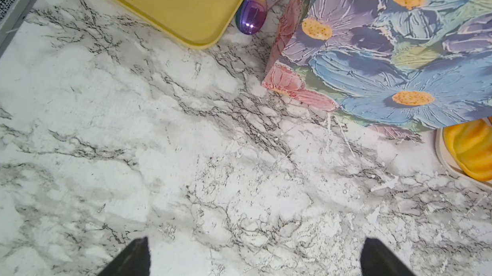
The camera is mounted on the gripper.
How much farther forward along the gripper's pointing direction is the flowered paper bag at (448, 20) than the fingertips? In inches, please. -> Roughly 4.6 in.
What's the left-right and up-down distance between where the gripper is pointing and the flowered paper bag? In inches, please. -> Right 5.1 in and up 2.1 in.
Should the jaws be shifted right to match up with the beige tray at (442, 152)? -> Yes.
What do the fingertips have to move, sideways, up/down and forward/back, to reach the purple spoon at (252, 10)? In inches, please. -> Right 0.1 in, up 1.1 in and forward 12.3 in.
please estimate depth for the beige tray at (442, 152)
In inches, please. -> Roughly 15.1 in.
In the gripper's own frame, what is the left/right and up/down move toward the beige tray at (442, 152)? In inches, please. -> Right 10.9 in and down 5.8 in.
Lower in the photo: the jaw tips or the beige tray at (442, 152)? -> The jaw tips.
